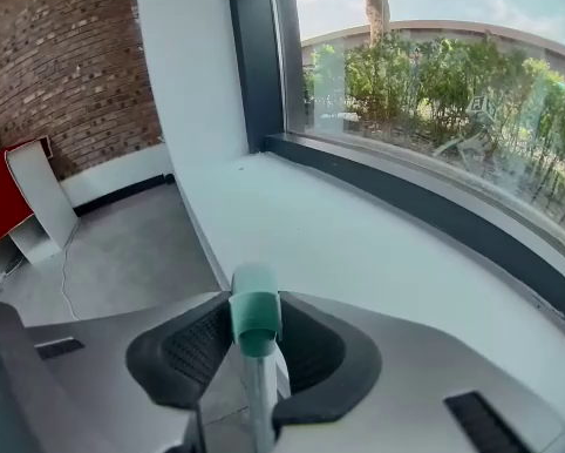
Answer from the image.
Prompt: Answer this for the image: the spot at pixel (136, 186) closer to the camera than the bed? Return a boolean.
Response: I can't tell, because I don't see any bed.

Prompt: Where along the depth axis is the cap, counting from the camera? Use a full sentence.
Response: The photo places the cap at a depth of 9.4 centimetres.

Prompt: Depth reading at the spot at pixel (322, 238)? Use a full sentence.
Response: The spot at pixel (322, 238) is at a depth of 25.2 centimetres.

